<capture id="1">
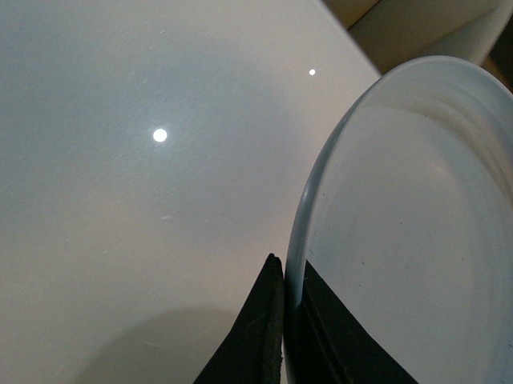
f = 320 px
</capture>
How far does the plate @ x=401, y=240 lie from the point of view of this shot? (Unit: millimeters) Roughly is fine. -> The depth of the plate @ x=401, y=240 is 142mm.
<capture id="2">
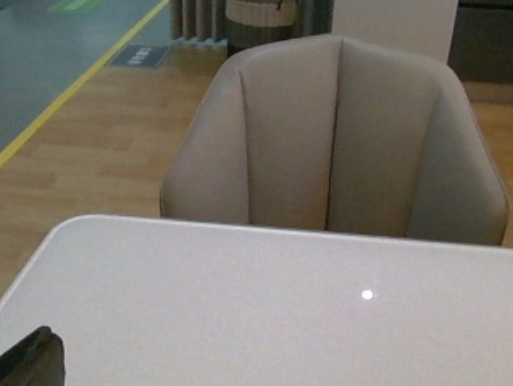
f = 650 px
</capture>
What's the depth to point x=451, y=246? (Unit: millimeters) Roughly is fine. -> The camera is separated from point x=451, y=246 by 802mm.
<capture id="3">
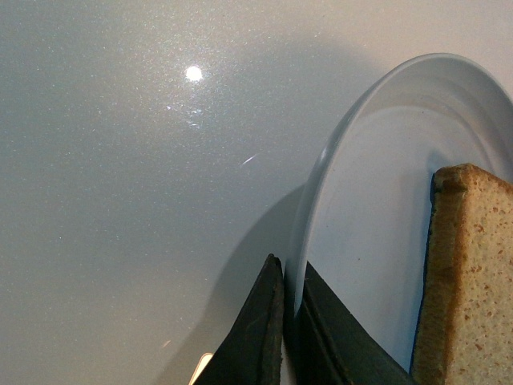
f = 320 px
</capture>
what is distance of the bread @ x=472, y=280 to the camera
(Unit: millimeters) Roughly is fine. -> The distance from the camera to the bread @ x=472, y=280 comes out to 132mm.
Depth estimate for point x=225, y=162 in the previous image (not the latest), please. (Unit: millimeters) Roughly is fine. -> Relative to the camera, point x=225, y=162 in the previous image (not the latest) sits at a depth of 936mm.
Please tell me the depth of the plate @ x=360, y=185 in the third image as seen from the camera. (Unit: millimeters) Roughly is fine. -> The distance from the camera to the plate @ x=360, y=185 in the third image is 128mm.
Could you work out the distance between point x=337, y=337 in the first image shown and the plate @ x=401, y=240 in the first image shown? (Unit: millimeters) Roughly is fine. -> The distance of point x=337, y=337 in the first image shown from the plate @ x=401, y=240 in the first image shown is about 89mm.
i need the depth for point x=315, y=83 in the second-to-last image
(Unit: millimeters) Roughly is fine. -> Point x=315, y=83 in the second-to-last image has a depth from the camera of 924mm.
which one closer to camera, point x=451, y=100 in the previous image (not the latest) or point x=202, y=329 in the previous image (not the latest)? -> Of point x=202, y=329 in the previous image (not the latest) and point x=451, y=100 in the previous image (not the latest), the one nearer the lens is point x=202, y=329 in the previous image (not the latest).
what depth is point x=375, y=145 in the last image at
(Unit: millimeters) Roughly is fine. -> The z-distance from the camera to point x=375, y=145 in the last image is 133mm.
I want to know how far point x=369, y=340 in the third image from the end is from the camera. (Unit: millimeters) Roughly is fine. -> The z-distance from the camera to point x=369, y=340 in the third image from the end is 66mm.
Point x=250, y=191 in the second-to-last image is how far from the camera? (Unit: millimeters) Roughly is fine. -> From the lens, point x=250, y=191 in the second-to-last image is about 982mm away.
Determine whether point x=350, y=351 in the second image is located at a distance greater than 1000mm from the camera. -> no
